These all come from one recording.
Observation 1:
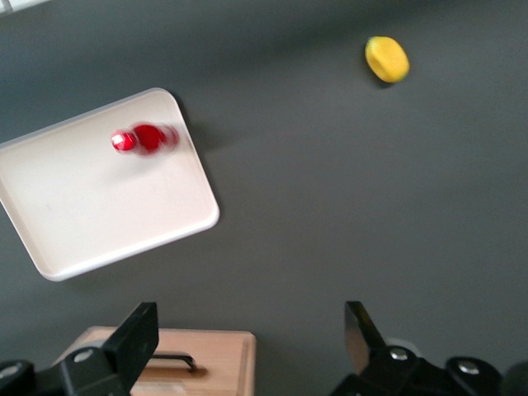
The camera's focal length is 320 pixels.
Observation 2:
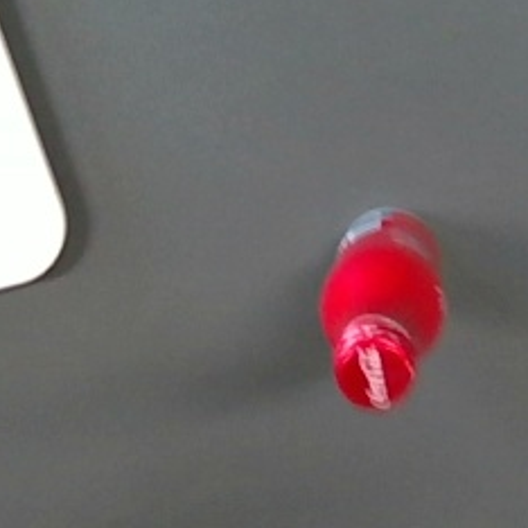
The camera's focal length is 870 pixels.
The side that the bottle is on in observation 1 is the left.
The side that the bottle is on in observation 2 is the right.
